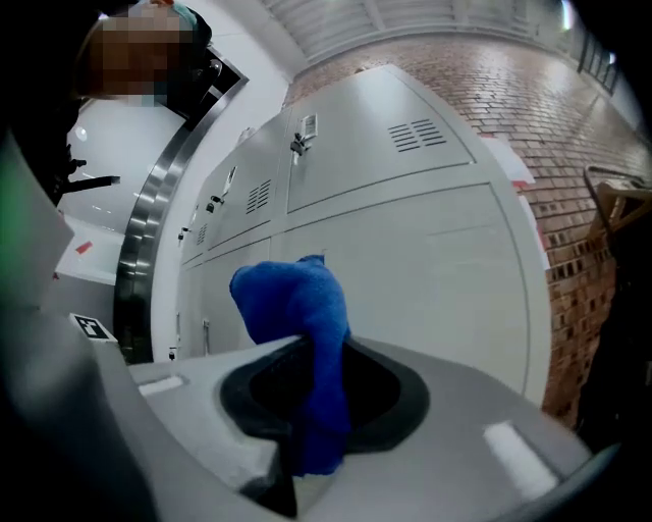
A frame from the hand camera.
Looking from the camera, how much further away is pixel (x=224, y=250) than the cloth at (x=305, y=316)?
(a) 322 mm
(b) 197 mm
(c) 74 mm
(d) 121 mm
b
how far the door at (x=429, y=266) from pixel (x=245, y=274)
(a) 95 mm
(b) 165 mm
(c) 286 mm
b
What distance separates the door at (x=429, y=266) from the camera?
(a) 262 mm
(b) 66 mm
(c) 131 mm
c
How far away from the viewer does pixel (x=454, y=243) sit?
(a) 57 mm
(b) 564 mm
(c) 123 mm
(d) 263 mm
c
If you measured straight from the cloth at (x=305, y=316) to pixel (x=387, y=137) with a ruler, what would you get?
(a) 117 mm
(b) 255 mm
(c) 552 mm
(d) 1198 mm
b
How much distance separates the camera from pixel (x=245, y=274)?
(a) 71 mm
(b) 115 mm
b
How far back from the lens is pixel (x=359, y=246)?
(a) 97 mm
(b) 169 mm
b
